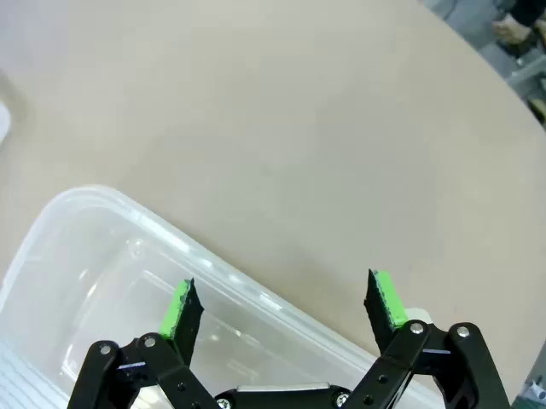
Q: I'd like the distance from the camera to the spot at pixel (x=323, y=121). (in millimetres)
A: Its depth is about 267 mm.
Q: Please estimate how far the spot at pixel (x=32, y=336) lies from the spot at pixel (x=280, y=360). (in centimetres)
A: It comes to 23.0 cm.
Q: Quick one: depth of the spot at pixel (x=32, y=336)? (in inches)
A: Approximately 8.1 in.
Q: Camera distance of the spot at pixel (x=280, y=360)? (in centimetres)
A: Approximately 23.9 cm.
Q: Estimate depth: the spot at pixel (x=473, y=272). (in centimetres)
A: Its depth is about 27.5 cm.
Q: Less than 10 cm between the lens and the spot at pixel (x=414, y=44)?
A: no
